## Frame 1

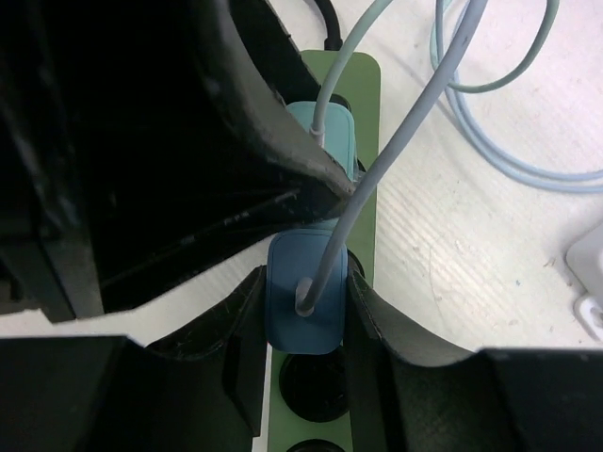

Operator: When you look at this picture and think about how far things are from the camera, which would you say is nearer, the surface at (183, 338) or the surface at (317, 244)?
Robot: The surface at (183, 338).
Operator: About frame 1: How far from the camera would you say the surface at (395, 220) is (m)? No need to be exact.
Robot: 0.20 m.
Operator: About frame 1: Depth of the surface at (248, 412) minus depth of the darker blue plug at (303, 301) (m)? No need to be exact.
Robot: -0.02 m.
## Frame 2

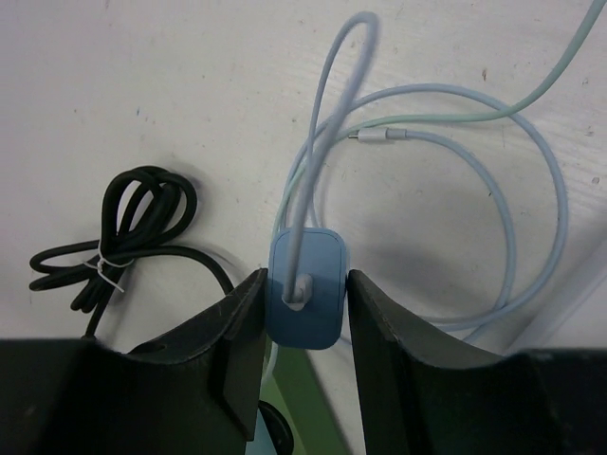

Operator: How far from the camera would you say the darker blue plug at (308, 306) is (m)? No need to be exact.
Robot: 0.14 m.
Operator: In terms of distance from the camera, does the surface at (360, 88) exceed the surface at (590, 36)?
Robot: Yes.
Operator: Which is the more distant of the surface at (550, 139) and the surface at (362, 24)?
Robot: The surface at (362, 24).
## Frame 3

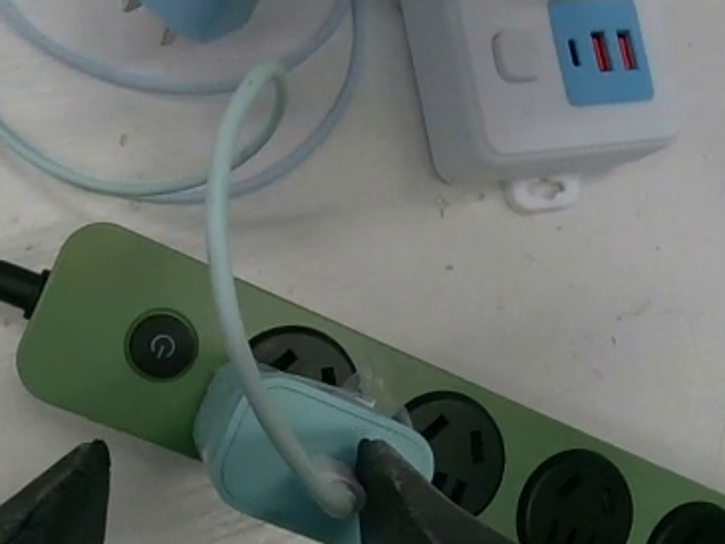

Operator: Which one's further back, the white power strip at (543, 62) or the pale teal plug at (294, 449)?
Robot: The white power strip.
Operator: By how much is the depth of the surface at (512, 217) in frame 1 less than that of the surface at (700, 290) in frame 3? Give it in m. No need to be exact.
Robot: 0.09 m.
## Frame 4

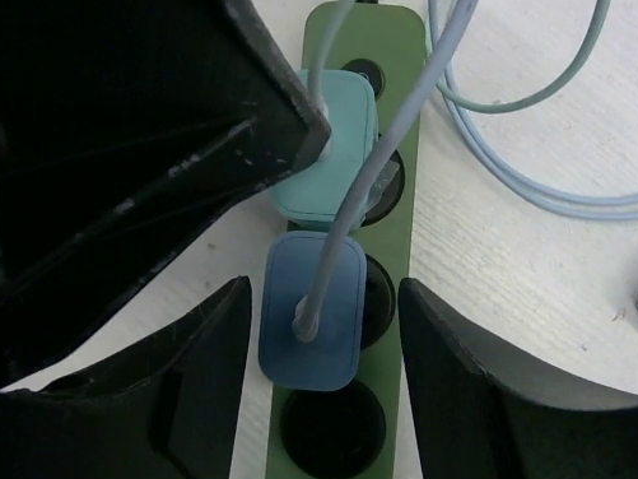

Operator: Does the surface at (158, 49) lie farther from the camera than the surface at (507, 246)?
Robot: No.
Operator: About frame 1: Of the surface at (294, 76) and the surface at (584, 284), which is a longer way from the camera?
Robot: The surface at (584, 284).
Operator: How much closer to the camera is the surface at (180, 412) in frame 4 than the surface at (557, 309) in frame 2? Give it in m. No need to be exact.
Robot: 0.07 m.
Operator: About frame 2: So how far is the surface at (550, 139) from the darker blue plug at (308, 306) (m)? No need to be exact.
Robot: 0.12 m.
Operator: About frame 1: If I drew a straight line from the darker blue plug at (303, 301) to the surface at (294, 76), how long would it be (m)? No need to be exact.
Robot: 0.08 m.
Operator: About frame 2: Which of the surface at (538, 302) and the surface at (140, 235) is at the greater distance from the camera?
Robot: The surface at (140, 235).
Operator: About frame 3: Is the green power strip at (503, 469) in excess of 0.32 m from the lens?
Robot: No.
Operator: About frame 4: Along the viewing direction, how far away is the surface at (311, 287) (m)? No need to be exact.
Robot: 0.13 m.
